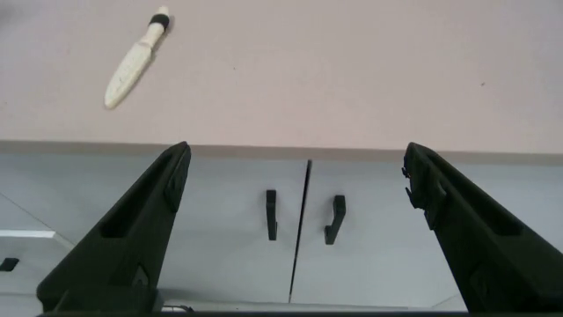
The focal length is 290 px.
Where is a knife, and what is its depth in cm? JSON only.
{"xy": [136, 70], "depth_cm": 28.8}
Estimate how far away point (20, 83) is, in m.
0.279
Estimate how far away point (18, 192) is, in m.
0.354
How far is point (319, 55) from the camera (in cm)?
30.8
